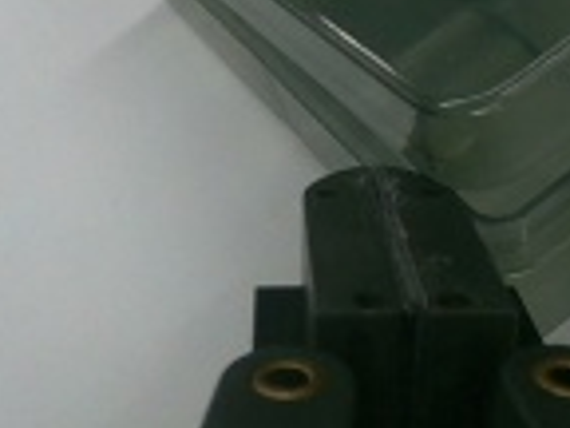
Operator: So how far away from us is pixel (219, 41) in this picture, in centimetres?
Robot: Roughly 18.4 centimetres from the viewpoint.
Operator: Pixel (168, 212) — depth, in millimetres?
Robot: Approximately 173 millimetres.
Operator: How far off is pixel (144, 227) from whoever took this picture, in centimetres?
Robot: It's 17.3 centimetres away.
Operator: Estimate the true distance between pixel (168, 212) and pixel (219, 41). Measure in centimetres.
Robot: About 3.9 centimetres, straight-line.
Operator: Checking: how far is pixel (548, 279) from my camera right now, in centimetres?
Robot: Close to 10.5 centimetres.
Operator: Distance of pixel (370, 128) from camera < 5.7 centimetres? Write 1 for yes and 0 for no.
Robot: 0
